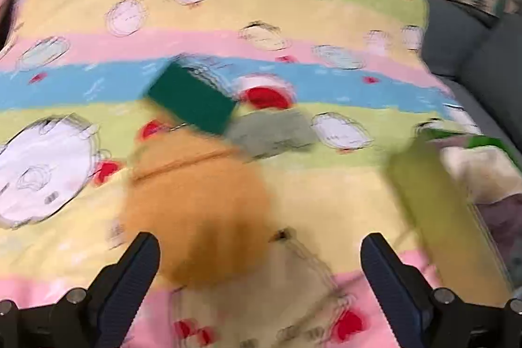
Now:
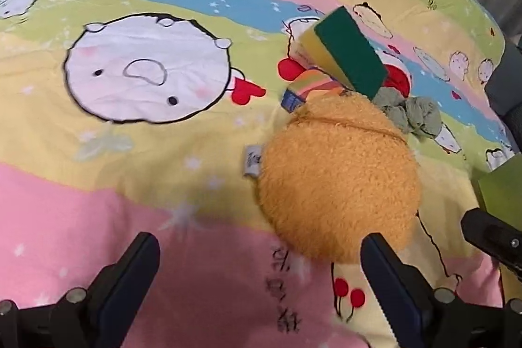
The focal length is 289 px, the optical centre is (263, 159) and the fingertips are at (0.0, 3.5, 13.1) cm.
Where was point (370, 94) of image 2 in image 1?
[218, 130]
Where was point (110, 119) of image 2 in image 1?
[14, 223]
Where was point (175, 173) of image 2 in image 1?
[51, 257]
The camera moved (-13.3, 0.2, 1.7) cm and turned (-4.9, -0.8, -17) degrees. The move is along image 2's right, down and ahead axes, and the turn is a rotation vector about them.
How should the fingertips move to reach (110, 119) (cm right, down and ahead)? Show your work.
Same point in image 1: (14, 223)
Lens distortion: too large to triangulate
Estimated depth ≈ 17.7 cm
Right of the camera ≈ -10.5 cm
Down from the camera ≈ -2.8 cm
Offset = (right, down, depth) - fingertips = (-10.5, -2.8, 17.7) - (0.0, 3.5, 13.1) = (-10.5, -6.3, 4.6) cm
If I closed now, would that point be between the fingertips? no
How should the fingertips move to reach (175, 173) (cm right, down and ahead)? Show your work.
Same point in image 1: (51, 257)
Lens distortion: too large to triangulate
Estimated depth ≈ 17.4 cm
Right of the camera ≈ -5.5 cm
Down from the camera ≈ 0.8 cm
Offset = (right, down, depth) - fingertips = (-5.5, 0.8, 17.4) - (0.0, 3.5, 13.1) = (-5.5, -2.7, 4.3) cm
If I closed now, would that point be between the fingertips? no
